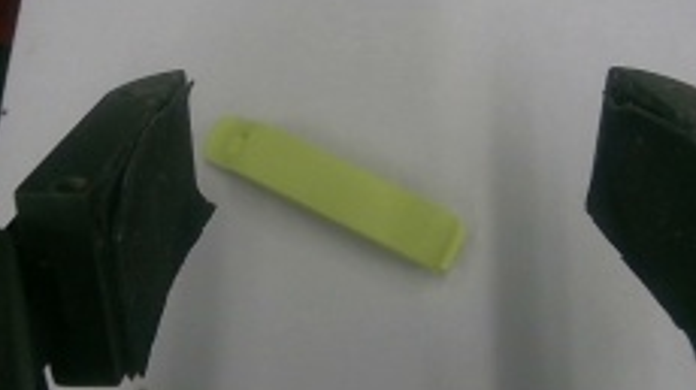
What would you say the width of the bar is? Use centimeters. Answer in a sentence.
I'd estimate 1.3 centimetres.

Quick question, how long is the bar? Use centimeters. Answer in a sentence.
It comes to about 6.7 centimetres.

